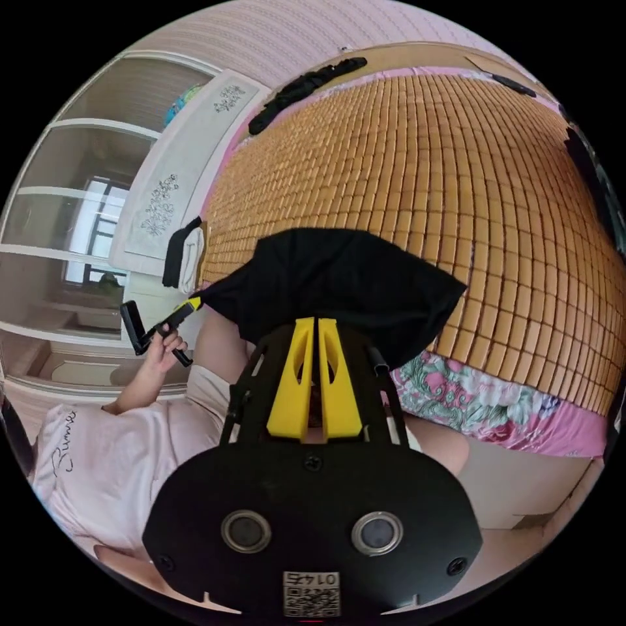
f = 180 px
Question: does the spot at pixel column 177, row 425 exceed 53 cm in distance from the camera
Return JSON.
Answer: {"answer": false}

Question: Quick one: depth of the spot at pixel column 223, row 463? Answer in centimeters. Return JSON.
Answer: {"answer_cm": 4.2}

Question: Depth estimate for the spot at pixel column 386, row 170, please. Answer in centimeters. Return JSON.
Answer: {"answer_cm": 25.4}

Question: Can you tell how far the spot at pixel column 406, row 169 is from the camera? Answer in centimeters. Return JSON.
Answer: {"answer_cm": 22.9}

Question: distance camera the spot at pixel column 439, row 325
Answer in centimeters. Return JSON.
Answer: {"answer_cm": 19.9}

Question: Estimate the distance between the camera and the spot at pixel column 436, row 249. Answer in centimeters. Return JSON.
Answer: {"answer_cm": 21.1}

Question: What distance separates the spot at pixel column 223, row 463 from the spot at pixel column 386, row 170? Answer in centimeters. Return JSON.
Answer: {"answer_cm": 41.5}

